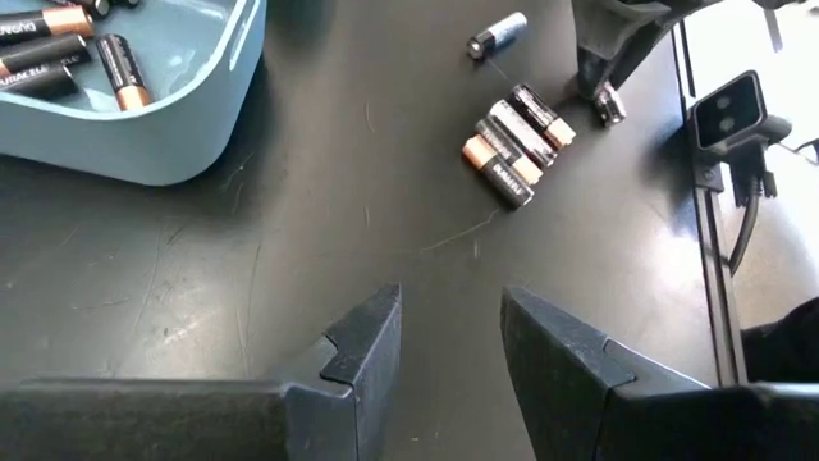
Project the centers of the black AA battery near x=44, y=82 and the silvery-black battery near x=525, y=135 onto the image's horizontal axis. Which end of the resulting interval, right or left, comes from the black AA battery near x=44, y=82?
A: left
B: right
Answer: A
If the gripper moved left, as seen from its wrist camera, would that carry it toward the black AA battery near x=44, y=82?
A: no
B: yes
Answer: B
Would the part of the teal bin near x=149, y=146 survive a crop that discards the left half of the image?
A: no
B: yes
Answer: A
